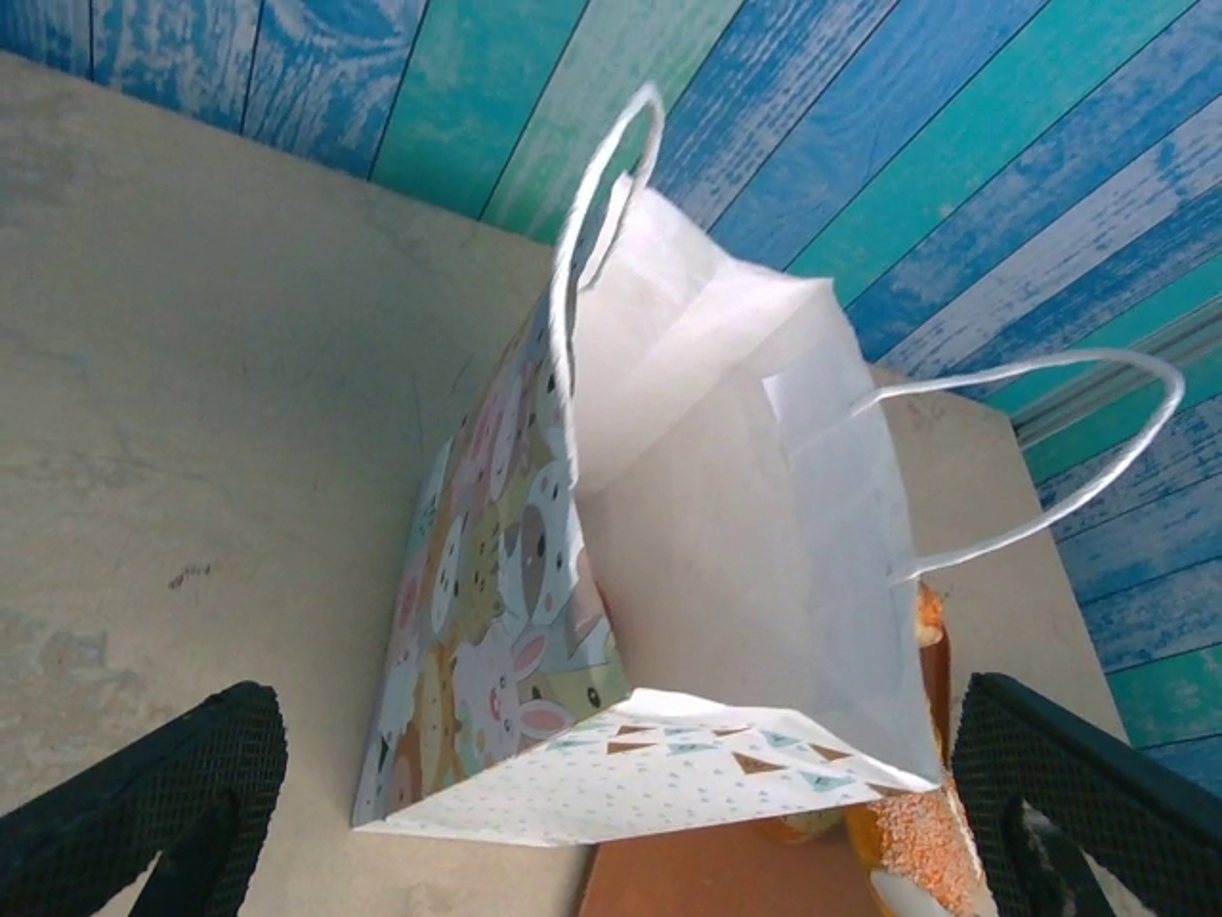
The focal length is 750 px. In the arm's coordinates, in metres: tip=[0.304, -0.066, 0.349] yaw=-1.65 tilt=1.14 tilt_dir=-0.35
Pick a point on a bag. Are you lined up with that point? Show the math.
Bag: pixel (726, 497)
Going straight down, the gripper lands at: (259, 889)
Offset right in the image ≈ 0.156 m
Offset up in the image ≈ 0.166 m
Image right, in the arm's axes = (cos(yaw), sin(yaw)) = (cos(-1.65), sin(-1.65)) = (-0.079, -0.997)
Image up, in the arm's axes = (-sin(yaw), cos(yaw)) = (0.997, -0.079)
Move = offset right × image right + offset up × image up = 0.156 × (-0.079, -0.997) + 0.166 × (0.997, -0.079) = (0.153, -0.169) m
Goal = tip + move = (0.304, -0.066) + (0.153, -0.169) = (0.457, -0.235) m
Length of the move = √(0.153² + (-0.169)²) = 0.228 m
Lined up (within 0.02 m)? 0.228 ≥ 0.02, so no
